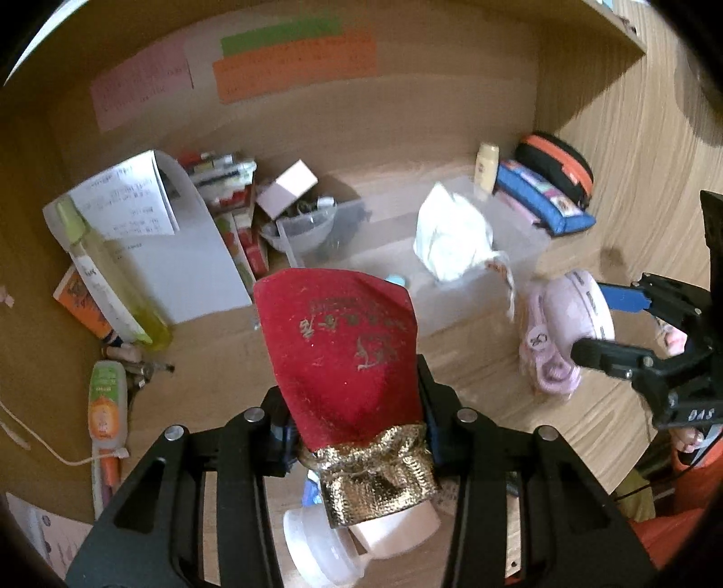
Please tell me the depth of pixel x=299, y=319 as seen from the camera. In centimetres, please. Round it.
Approximately 9 centimetres
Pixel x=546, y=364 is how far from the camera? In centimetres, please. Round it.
Approximately 20 centimetres
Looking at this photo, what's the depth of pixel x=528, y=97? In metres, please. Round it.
Approximately 0.34 metres
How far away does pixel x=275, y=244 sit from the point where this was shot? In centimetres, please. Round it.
Approximately 33 centimetres
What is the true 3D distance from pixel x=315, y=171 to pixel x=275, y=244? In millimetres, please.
Approximately 125 millimetres
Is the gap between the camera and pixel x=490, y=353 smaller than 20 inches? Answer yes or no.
Yes
